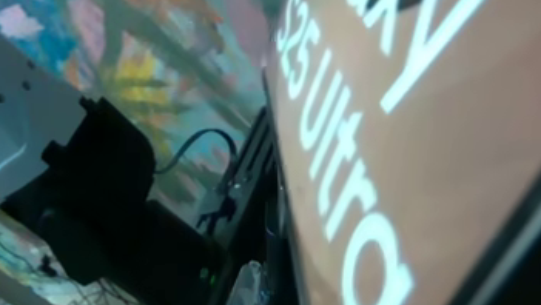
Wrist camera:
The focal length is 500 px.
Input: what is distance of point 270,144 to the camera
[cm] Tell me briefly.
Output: Somewhere near 45.5 centimetres.
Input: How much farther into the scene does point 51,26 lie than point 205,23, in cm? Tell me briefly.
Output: Roughly 18.7 centimetres.
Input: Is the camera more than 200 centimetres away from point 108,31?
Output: no
